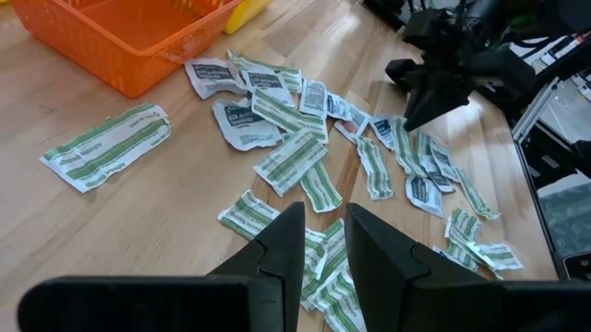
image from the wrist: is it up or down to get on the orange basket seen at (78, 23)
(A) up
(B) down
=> (A)
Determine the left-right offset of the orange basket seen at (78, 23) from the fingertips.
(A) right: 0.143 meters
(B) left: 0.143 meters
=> (B)
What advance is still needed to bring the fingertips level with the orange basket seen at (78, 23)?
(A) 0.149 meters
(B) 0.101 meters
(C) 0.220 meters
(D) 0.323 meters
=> (B)
